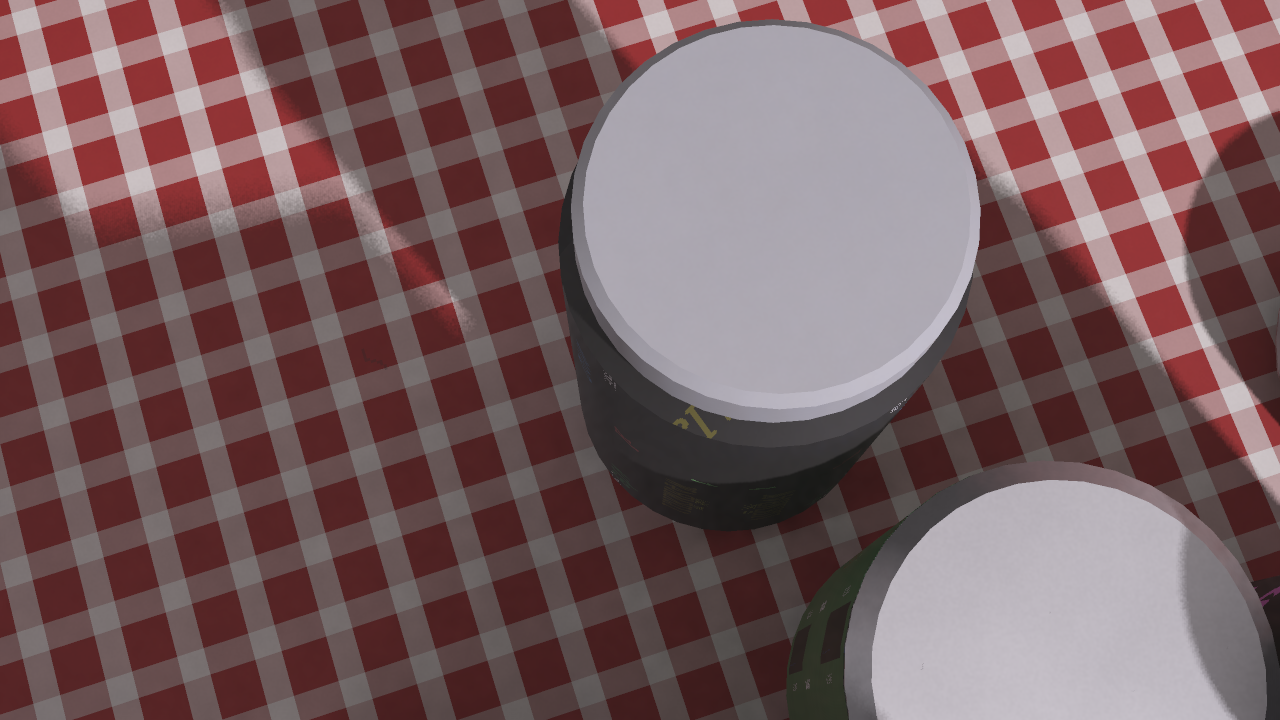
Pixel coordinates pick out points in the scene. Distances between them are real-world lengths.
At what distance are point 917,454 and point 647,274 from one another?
0.508 feet

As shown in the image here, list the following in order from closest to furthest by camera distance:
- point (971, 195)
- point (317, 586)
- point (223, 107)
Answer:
point (971, 195)
point (317, 586)
point (223, 107)

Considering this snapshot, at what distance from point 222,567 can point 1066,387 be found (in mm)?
210

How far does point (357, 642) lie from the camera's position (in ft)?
1.21

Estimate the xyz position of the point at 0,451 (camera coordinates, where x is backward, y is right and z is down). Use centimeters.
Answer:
(-37.9, -15.5, 2.2)

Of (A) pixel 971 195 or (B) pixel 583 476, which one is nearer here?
(A) pixel 971 195

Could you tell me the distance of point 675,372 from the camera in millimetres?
242

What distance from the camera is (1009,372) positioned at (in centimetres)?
38.5

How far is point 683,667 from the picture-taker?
36.8 cm

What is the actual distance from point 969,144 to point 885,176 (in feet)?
0.52

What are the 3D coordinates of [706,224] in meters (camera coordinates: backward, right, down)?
(-0.247, 0.011, -0.021)

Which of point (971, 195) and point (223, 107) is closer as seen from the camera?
point (971, 195)

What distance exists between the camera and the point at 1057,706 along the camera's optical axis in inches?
10.18

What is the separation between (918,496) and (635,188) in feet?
0.52

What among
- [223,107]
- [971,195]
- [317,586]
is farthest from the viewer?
[223,107]

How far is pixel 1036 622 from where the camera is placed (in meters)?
0.26

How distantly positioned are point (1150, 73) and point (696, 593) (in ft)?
0.59

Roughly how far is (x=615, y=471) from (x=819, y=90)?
0.13 meters

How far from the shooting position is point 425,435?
1.248 feet

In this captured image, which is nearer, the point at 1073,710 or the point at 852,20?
the point at 1073,710

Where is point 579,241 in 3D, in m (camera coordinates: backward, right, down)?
(-0.247, -0.010, -0.019)

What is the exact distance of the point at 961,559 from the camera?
0.867 ft

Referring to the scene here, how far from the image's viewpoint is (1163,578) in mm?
264
